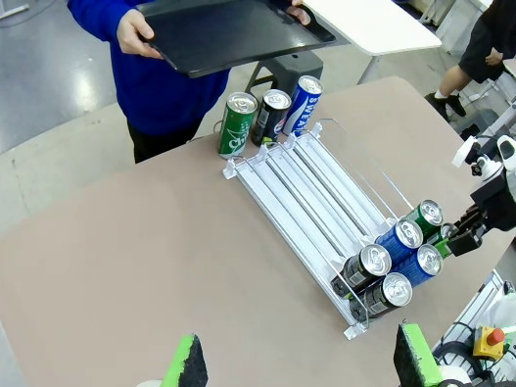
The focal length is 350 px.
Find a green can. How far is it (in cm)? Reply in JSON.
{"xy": [241, 105], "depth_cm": 56.1}
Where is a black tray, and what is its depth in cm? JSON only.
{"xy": [205, 36], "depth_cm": 58.1}
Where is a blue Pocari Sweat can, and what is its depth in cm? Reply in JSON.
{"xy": [424, 265], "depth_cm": 51.0}
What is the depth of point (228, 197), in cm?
63.3
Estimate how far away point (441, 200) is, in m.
0.79
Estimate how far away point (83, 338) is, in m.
0.47
